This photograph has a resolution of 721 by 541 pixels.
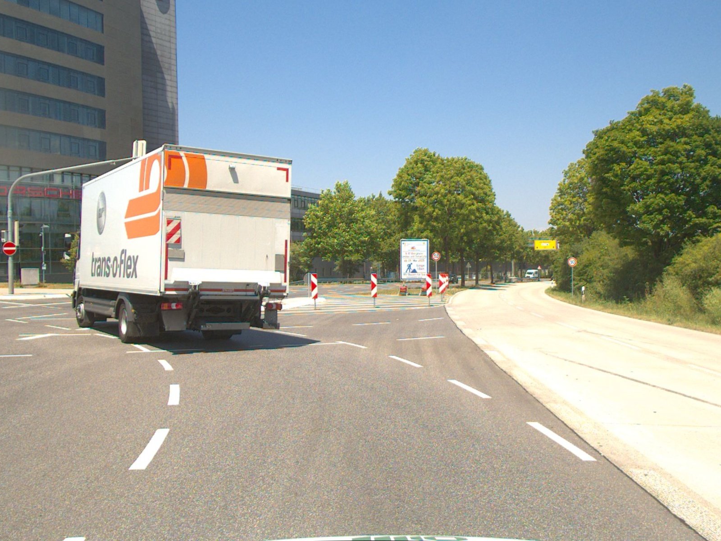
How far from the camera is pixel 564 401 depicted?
8.75 metres

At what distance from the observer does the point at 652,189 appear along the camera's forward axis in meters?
38.0

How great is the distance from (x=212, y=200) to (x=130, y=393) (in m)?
4.85

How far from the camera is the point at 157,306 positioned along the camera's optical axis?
584 inches

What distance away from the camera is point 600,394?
9318 millimetres

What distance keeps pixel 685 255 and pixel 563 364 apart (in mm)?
26005

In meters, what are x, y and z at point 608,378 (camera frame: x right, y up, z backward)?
(3.69, -1.53, -10.78)

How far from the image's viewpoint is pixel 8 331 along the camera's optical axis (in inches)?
718

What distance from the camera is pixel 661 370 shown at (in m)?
11.9

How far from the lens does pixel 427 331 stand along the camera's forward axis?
19.2m

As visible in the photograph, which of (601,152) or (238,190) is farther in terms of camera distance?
(601,152)

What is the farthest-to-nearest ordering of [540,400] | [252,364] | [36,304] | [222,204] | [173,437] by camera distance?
1. [36,304]
2. [222,204]
3. [252,364]
4. [540,400]
5. [173,437]

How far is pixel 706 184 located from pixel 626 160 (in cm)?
410

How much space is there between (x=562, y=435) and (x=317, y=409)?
2.68 metres

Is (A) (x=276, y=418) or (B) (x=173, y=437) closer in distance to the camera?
(B) (x=173, y=437)

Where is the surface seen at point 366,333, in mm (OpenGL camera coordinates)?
(159, -1510, -18382)

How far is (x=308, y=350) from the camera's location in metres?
14.0

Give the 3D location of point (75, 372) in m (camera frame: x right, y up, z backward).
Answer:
(-4.32, -1.46, -11.07)

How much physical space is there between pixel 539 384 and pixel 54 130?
258 ft

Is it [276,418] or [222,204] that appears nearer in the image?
[276,418]

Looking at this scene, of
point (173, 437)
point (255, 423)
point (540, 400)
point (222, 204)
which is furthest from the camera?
point (222, 204)

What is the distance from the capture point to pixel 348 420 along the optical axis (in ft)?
24.6

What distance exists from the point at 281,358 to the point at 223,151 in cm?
372
